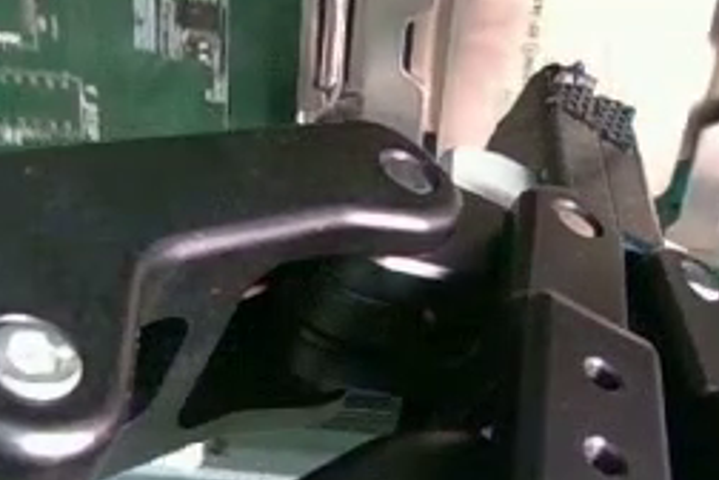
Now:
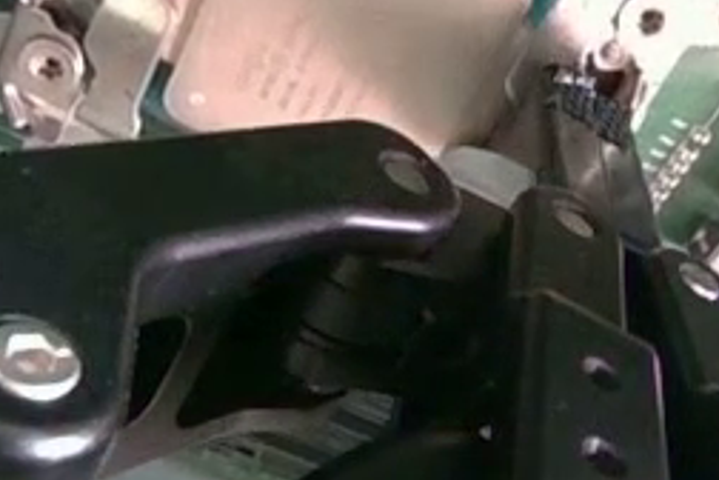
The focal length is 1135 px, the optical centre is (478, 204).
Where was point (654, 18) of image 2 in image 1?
out of view
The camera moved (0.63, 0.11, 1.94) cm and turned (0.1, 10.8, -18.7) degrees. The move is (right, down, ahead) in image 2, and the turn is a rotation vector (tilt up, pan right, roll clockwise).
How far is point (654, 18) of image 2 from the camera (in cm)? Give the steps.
In image 1: out of view, so can't triangulate
Depth ≈ 15.4 cm
